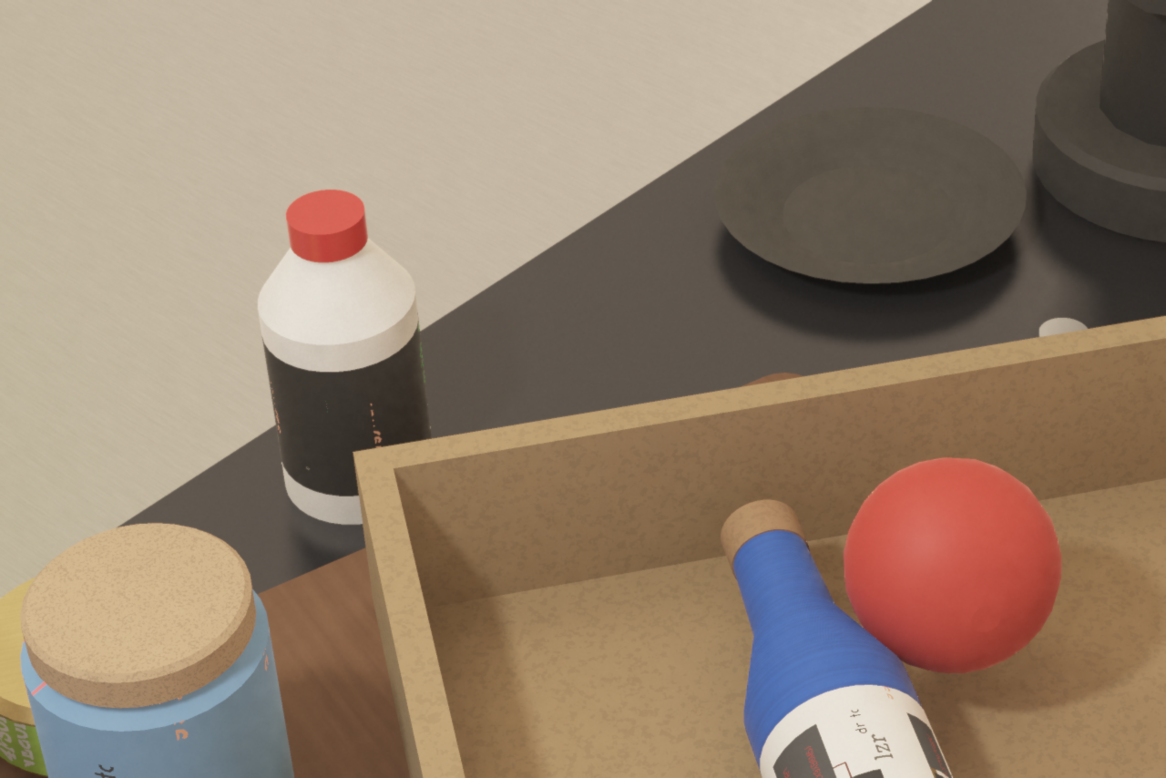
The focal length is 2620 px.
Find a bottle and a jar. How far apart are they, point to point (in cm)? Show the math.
Bottle: at (818, 667), depth ~ 88.9 cm
Jar: at (152, 660), depth ~ 80.9 cm
Difference in the image plane ~ 21.3 cm
Depth difference = 88.9 - 80.9 = 8.0 cm
Distance = sqrt(difference in the image plane**2 + depth difference**2) = sqrt(21.3**2 + 8.0**2) = 22.8 cm
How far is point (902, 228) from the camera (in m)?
1.19
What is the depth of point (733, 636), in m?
0.99
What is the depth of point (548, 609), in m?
1.00
